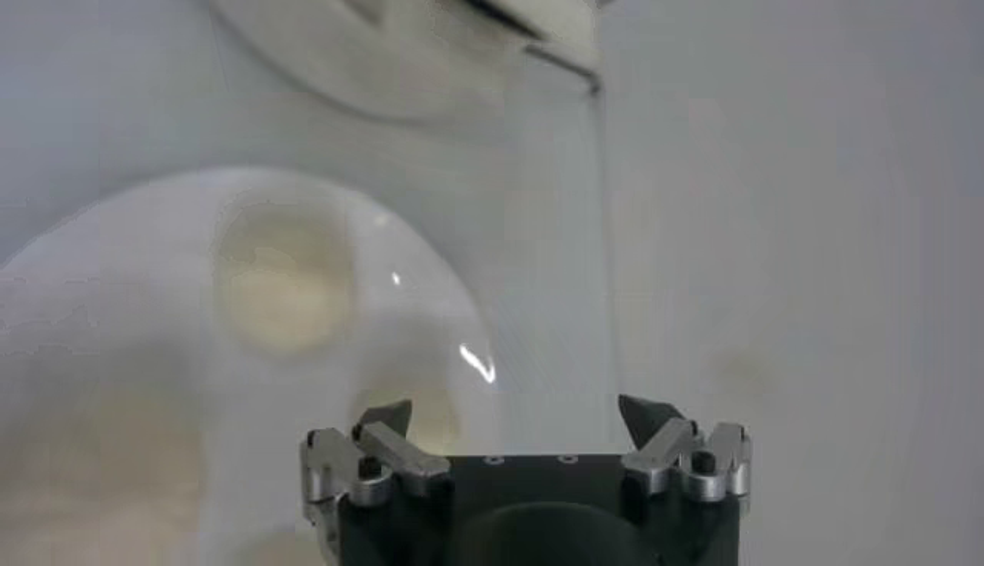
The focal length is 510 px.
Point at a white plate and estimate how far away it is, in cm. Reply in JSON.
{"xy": [108, 289], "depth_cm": 24.1}
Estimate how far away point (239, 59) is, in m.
0.32
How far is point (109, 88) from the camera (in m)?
0.27
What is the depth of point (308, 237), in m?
0.32
